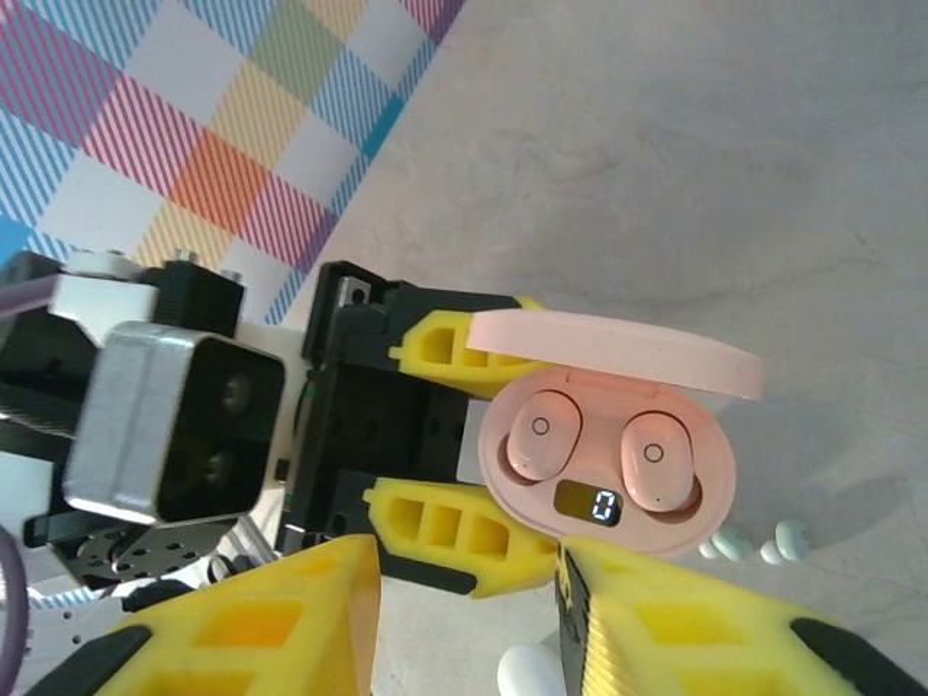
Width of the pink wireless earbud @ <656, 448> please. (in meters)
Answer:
0.015m.
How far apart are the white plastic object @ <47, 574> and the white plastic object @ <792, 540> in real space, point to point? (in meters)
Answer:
0.353m.
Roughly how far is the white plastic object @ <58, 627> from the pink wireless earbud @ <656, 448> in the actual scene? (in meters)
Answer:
0.429m.
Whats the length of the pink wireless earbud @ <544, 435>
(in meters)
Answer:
0.022m.
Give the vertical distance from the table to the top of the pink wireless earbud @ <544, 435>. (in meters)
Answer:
0.257m.
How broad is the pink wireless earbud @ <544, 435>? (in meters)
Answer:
0.015m.
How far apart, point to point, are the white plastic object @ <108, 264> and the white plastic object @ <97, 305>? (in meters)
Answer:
0.010m.
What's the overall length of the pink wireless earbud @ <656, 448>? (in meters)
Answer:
0.021m.
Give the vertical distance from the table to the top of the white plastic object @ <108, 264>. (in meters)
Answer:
0.333m.
